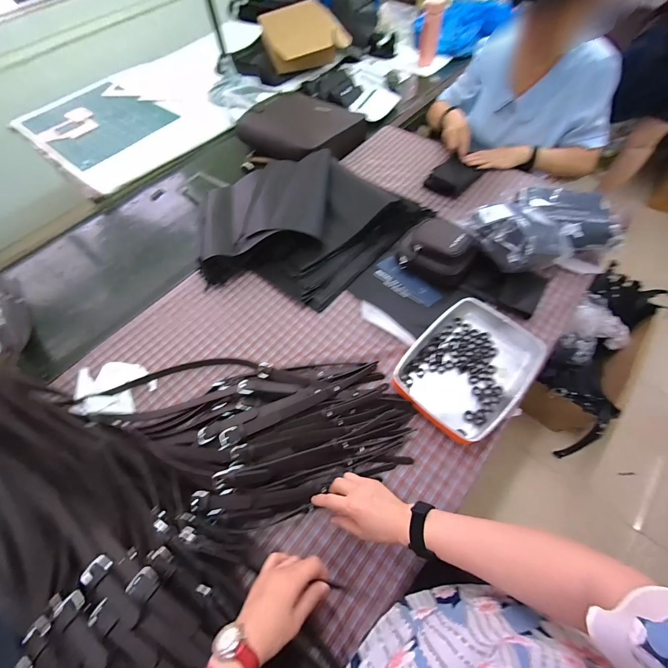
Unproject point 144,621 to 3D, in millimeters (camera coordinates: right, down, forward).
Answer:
(-245, 373, 395)

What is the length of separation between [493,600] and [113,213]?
132.6 centimetres

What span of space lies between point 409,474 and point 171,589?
15.49 inches

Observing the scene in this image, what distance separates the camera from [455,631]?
299 mm

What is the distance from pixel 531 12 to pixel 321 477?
122.7 cm

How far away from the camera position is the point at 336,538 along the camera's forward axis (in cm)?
50.7

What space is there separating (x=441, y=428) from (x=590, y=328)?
102.6 centimetres

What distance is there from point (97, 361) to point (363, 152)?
3.210 feet

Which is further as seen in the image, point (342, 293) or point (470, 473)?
point (342, 293)

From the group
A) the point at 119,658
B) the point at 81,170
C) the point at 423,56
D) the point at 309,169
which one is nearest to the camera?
the point at 119,658

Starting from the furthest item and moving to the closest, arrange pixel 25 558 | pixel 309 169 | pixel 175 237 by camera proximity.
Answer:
pixel 175 237 > pixel 309 169 > pixel 25 558

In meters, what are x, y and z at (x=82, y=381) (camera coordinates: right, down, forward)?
(-0.547, 0.103, 0.663)

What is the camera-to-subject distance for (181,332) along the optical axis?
722 mm

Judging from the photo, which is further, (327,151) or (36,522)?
(327,151)

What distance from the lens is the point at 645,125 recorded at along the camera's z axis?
1279mm

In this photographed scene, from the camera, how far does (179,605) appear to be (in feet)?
1.36

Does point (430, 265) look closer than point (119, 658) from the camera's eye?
No

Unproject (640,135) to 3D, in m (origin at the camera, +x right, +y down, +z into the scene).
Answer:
(1.309, -0.848, 1.300)

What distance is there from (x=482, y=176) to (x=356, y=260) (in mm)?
506

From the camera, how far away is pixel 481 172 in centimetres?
92.2

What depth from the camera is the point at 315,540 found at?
507 millimetres

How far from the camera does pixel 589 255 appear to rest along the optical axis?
0.70m

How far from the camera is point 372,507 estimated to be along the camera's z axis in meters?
0.44
